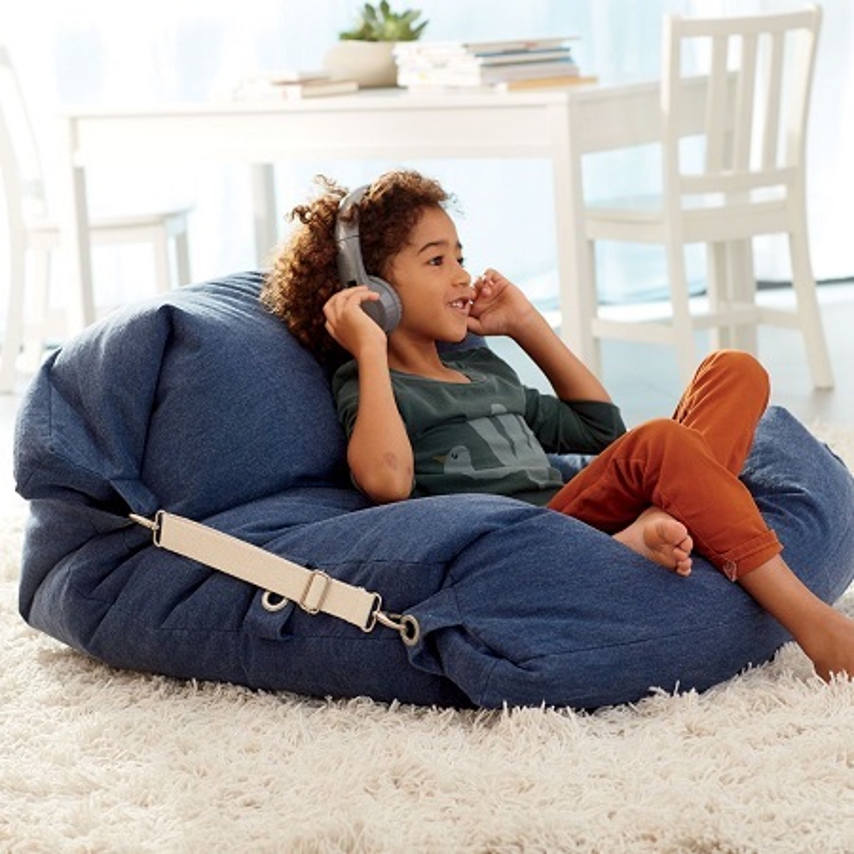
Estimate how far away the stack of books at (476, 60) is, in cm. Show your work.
Opposite edges: (396, 67), (575, 61)
Physical span ≈ 37.4 cm
Apparent span = √((575 - 396)² + (67 - 61)²) = 179 px
Focal length ≈ 2800 px
Distance from the camera = focal length · physical span / apparent span = 2800 · 37.4 / 179 = 585.0 cm
